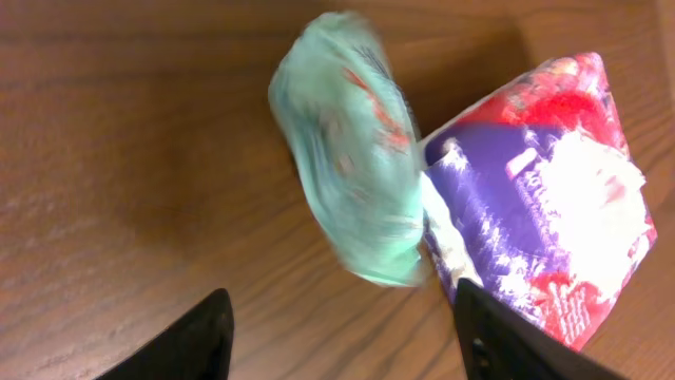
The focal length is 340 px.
The z-distance from the camera to pixel (446, 64) is 205 millimeters.
The estimated depth of pixel (83, 339) from the camera is 128 millimeters.
Pixel (93, 250) lies at a distance from pixel (446, 64) of about 202 millimeters.
In this image, the depth of pixel (35, 18) is roughly 123 millimeters.
